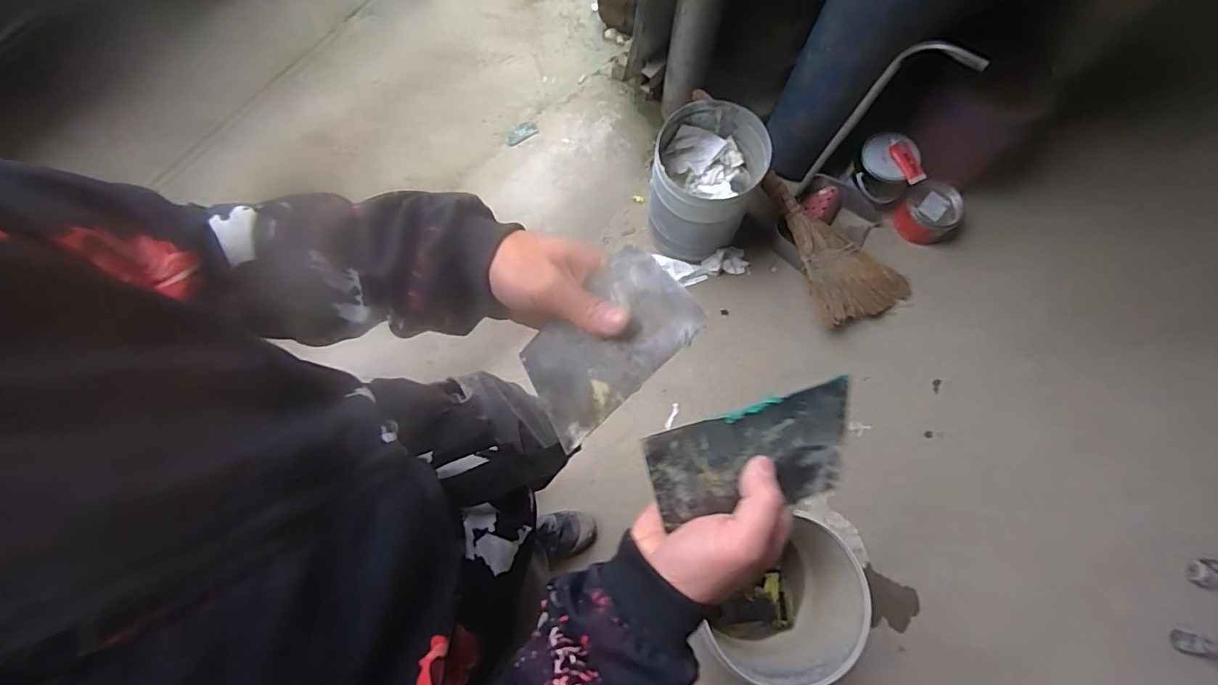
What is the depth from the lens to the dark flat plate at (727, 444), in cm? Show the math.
Edge pixels: (652, 488), (847, 426)
Physical size across the view ≈ 11.9 cm
Size in the image = sqrt((847 - 652)^2 + (488 - 426)^2) = 205 px
Focal length ≈ 540 px
Depth = focal length * physical size / size in the image = 540 * 11.9 / 205 = 31.3 cm
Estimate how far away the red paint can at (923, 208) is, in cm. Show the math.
Edge pixels: (890, 215), (964, 215)
Physical size across the view ≈ 20.9 cm
Size in the image = 964 - 890 = 74 px
Depth = focal length * physical size / size in the image = 540 * 20.9 / 74 = 152.5 cm
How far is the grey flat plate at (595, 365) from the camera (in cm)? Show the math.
Edge pixels: (541, 404), (675, 280)
Physical size across the view ≈ 11.6 cm
Size in the image = sqrt((675 - 541)^2 + (404 - 280)^2) = 183 px
Depth = focal length * physical size / size in the image = 540 * 11.6 / 183 = 34.2 cm
